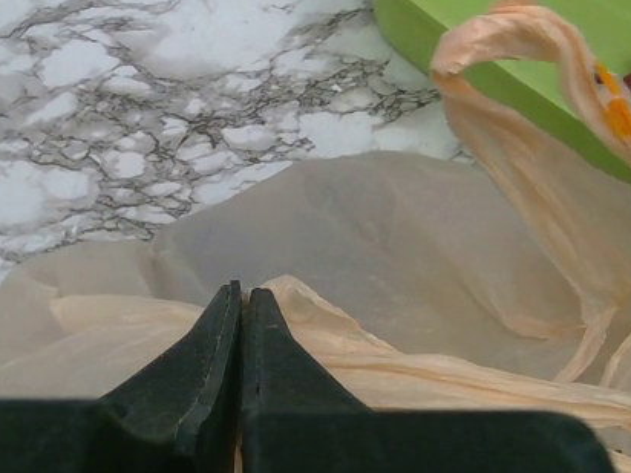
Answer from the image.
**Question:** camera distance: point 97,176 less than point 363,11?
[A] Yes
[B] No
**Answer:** A

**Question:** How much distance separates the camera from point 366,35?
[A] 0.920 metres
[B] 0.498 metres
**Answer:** B

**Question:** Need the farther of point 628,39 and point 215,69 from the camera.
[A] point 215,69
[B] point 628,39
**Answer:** B

